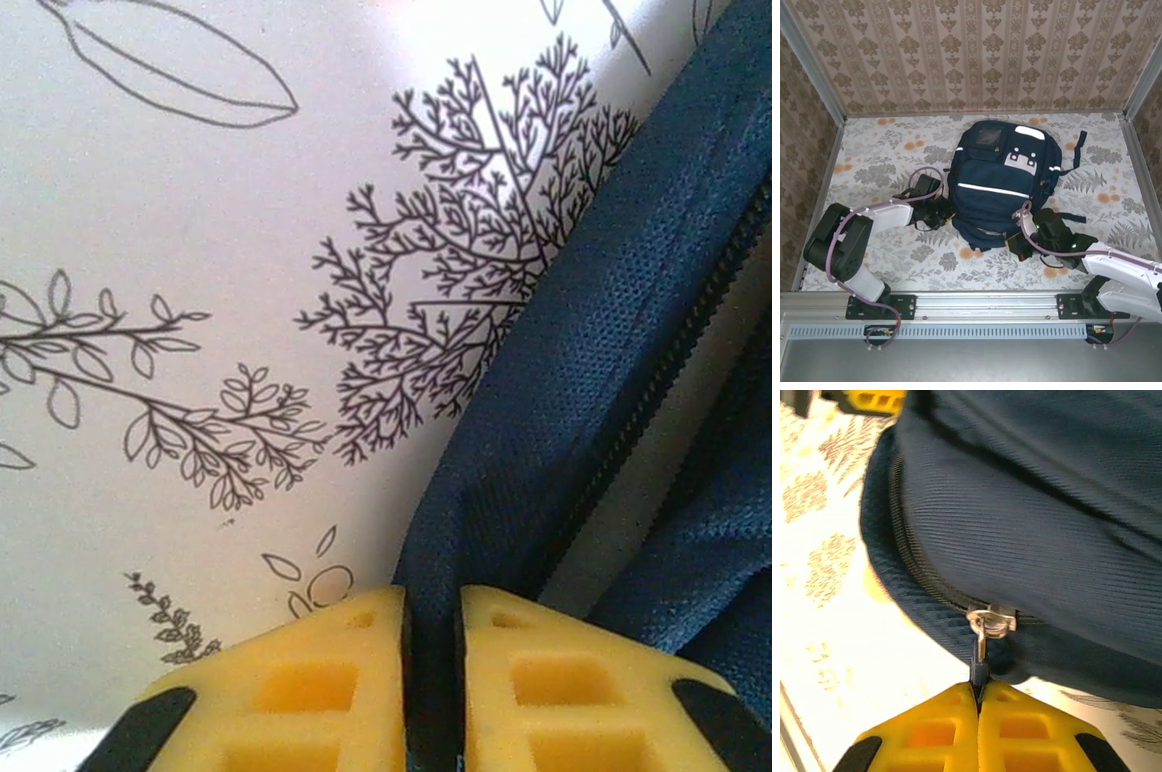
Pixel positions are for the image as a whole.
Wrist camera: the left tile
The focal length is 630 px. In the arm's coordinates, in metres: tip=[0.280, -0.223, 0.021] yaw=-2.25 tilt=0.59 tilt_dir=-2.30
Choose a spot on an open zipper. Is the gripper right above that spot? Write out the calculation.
Open zipper: at (706, 305)
Where the gripper would land: (432, 614)
Gap right in the image ≈ 0.049 m
Gap up in the image ≈ 0.040 m
Image right, in the arm's axes = (cos(yaw), sin(yaw)) = (cos(-2.25), sin(-2.25)) = (-0.628, -0.778)
Image up, in the arm's axes = (-sin(yaw), cos(yaw)) = (0.778, -0.628)
Move = gap right × image right + gap up × image up = 0.049 × (-0.628, -0.778) + 0.040 × (0.778, -0.628) = (0.000, -0.063) m
New position = tip + move = (0.280, -0.223) + (0.000, -0.063) = (0.280, -0.286) m
Distance to move = √(0.000² + (-0.063)²) = 0.063 m
Lined up (within 0.02 m)? 0.063 ≥ 0.02, so no
